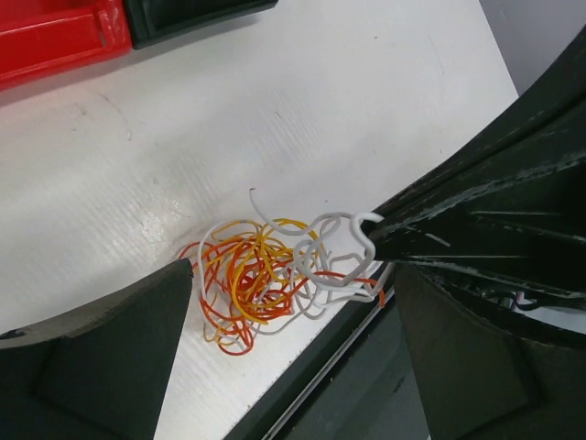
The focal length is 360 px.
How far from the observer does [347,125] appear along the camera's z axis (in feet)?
1.10

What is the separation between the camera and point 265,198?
11.27 inches

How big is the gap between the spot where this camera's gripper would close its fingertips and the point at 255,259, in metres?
0.11

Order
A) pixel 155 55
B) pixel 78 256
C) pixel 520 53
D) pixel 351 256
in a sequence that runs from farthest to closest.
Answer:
1. pixel 520 53
2. pixel 351 256
3. pixel 155 55
4. pixel 78 256

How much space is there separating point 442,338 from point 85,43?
22.5 centimetres

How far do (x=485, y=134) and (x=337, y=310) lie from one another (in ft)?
0.73

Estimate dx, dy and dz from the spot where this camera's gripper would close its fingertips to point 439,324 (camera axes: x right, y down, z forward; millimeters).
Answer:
(43, 11, -47)

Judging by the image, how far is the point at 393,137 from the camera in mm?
368

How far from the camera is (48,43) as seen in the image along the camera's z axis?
7.22 inches

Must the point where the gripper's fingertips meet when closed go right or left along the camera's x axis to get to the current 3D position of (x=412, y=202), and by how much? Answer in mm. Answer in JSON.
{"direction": "right", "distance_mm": 43}

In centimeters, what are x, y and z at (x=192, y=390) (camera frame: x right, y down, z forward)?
(-7.1, 11.3, 24.5)

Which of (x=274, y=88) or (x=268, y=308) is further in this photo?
(x=274, y=88)

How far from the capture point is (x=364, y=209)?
34.0 cm

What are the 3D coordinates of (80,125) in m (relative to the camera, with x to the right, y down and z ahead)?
(-0.134, -0.063, 0.221)

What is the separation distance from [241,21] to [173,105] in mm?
96

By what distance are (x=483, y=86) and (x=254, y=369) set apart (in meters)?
0.45

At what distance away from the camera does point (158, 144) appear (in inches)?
9.68

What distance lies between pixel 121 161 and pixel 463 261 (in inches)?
8.25

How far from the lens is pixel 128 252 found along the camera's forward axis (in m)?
0.23

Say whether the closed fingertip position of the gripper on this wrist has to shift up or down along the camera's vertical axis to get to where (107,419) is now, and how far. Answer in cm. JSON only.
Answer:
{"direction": "down", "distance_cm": 2.8}

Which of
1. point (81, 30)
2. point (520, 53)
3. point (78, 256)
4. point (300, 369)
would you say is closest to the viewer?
point (81, 30)

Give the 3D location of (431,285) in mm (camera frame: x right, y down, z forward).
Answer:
(42, 18, 110)

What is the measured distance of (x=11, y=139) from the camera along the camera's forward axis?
7.99 inches

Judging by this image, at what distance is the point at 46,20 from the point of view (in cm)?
17.8

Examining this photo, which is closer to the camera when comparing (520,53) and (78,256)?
(78,256)

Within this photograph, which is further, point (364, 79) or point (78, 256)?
point (364, 79)

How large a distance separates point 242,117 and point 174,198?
0.275 ft
